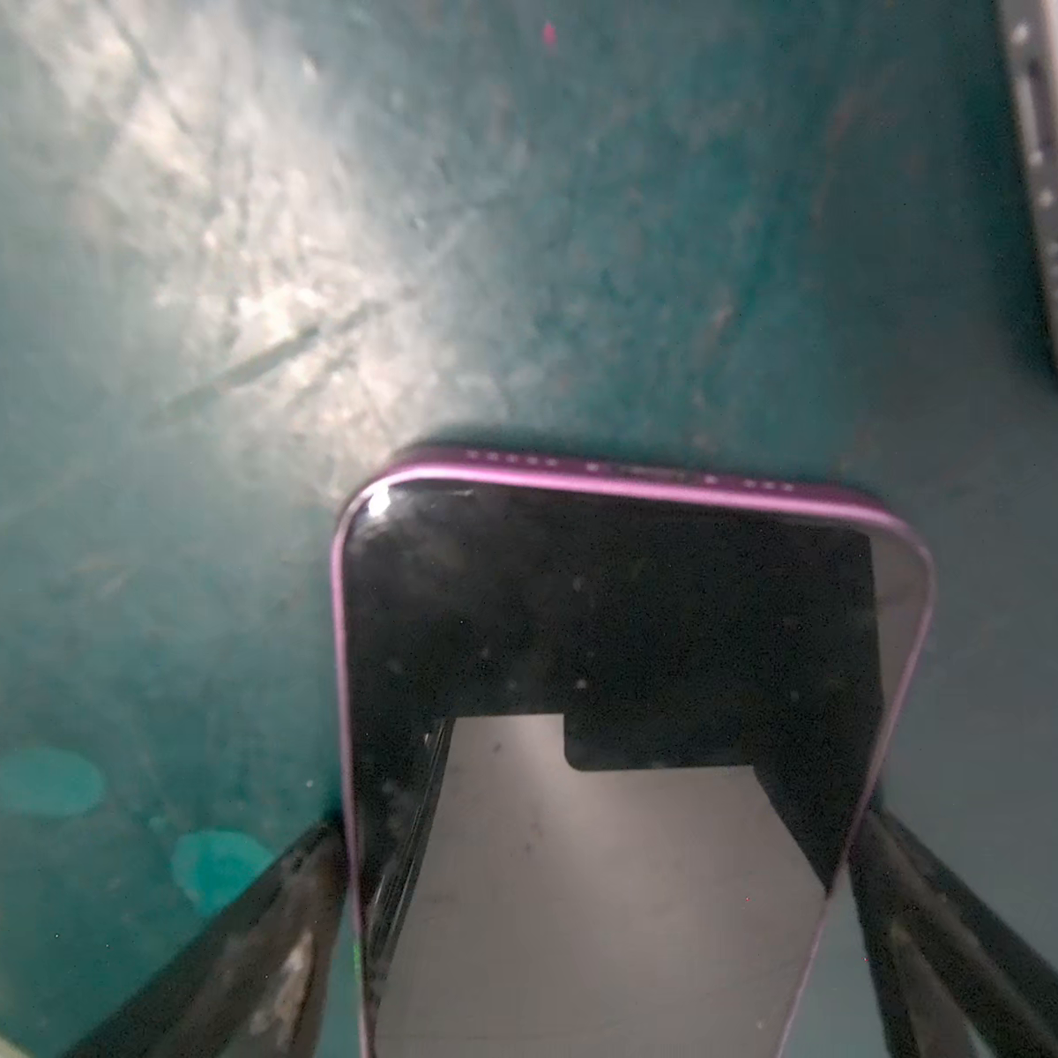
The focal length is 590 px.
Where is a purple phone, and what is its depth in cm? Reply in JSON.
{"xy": [628, 648], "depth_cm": 7.8}
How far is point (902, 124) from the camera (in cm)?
6.0
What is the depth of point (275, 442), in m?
0.072
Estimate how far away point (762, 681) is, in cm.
8.0
